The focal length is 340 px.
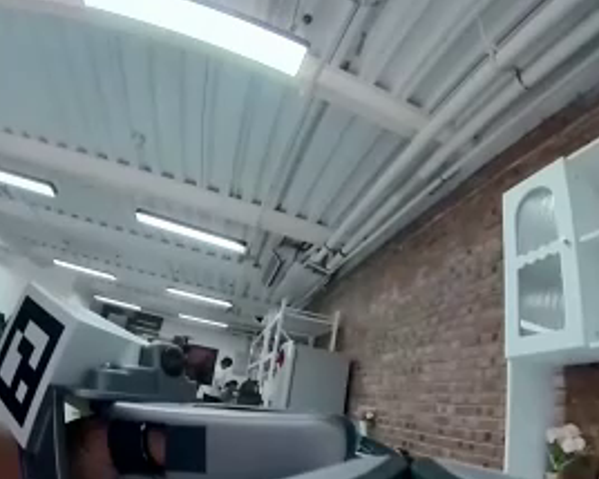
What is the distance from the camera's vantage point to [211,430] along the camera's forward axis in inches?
4.98

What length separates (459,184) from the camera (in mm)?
2267

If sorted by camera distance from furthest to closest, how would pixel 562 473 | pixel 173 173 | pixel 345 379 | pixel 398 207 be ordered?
pixel 173 173 → pixel 345 379 → pixel 398 207 → pixel 562 473

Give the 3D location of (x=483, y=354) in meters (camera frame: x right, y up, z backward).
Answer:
(0.918, -0.587, -1.476)

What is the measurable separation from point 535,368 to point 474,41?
1.840 meters

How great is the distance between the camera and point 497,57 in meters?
1.352

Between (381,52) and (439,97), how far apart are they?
1.624 ft

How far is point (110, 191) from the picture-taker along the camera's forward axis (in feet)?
14.180

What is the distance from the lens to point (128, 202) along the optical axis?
4.505 m

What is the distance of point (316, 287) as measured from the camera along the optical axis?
203.47 inches

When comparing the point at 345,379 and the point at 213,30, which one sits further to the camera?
the point at 345,379

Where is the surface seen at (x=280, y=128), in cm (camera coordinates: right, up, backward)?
(-18.4, 93.9, -295.4)

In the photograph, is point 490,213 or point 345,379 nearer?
point 490,213

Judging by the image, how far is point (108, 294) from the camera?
20.680ft

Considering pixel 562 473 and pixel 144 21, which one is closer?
pixel 562 473

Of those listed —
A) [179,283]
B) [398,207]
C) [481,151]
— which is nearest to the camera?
[481,151]

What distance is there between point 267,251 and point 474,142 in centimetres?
357.5

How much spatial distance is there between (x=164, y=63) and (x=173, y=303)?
4.472 m

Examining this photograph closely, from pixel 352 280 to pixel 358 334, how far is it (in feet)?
2.870

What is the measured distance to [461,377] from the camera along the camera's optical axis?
5.182ft

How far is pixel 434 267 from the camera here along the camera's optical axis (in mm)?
2247

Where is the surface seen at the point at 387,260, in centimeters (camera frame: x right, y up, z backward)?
(82.1, -19.4, -313.2)

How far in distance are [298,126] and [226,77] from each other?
0.673 metres
